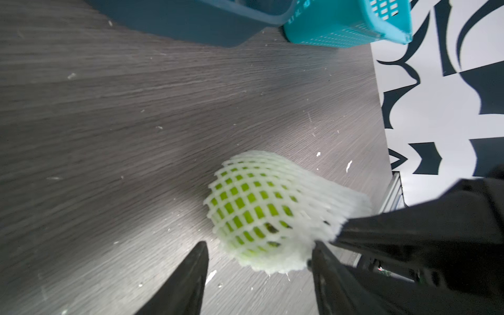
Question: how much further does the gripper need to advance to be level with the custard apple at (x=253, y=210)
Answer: 2.4 cm forward.

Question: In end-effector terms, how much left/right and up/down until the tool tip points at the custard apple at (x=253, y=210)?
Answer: Just 0.2 cm to the left and 0.5 cm up.

